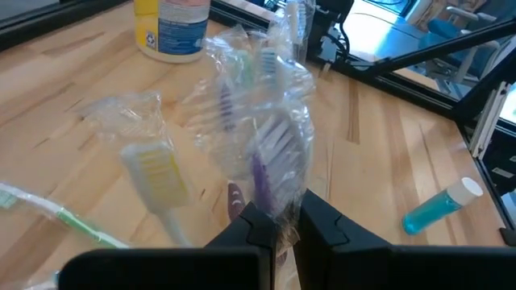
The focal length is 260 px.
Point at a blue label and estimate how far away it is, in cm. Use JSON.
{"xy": [180, 35], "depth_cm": 37.8}
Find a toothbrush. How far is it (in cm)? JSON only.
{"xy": [11, 193], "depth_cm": 21.9}
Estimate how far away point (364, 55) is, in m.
0.644
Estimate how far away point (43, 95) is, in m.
0.300
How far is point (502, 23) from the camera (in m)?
0.441
